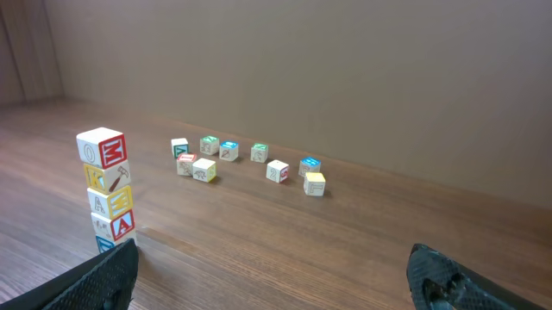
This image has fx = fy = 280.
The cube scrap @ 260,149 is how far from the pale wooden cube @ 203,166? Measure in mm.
136 mm
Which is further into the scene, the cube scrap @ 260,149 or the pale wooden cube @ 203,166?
the cube scrap
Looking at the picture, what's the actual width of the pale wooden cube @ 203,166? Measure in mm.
39 mm
